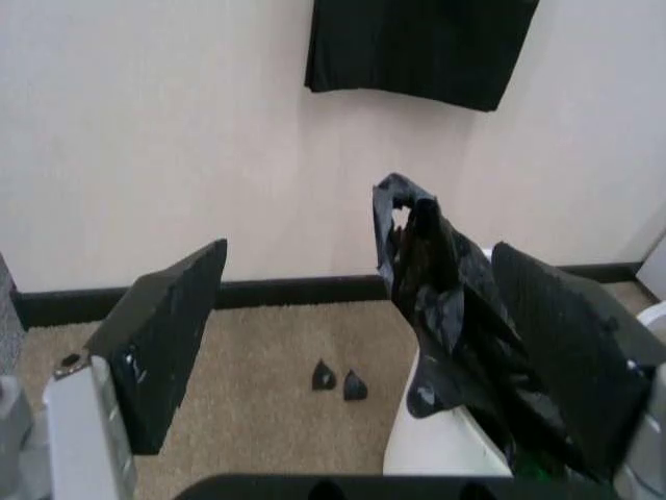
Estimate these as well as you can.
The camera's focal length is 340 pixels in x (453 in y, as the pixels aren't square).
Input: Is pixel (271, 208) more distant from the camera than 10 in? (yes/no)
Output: Yes.
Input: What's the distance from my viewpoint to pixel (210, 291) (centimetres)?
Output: 11.4 cm.
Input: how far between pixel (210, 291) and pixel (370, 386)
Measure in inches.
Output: 21.8 in.
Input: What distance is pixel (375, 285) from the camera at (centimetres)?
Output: 73.7 cm.
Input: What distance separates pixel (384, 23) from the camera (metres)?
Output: 0.434 m.
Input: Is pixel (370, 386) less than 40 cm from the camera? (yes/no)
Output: No.
